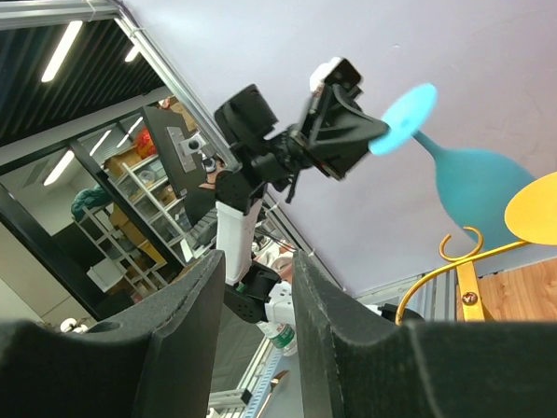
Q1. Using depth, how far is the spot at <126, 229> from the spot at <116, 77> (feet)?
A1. 5.7 feet

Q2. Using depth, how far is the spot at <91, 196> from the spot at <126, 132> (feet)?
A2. 3.1 feet

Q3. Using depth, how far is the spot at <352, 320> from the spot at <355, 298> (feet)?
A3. 3.1 feet

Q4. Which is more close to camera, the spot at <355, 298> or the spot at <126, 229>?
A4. The spot at <355, 298>

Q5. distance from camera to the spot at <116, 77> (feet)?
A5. 13.5 feet

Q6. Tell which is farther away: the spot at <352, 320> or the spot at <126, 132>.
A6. The spot at <126, 132>

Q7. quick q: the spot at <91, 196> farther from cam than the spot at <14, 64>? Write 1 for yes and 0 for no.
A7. 1

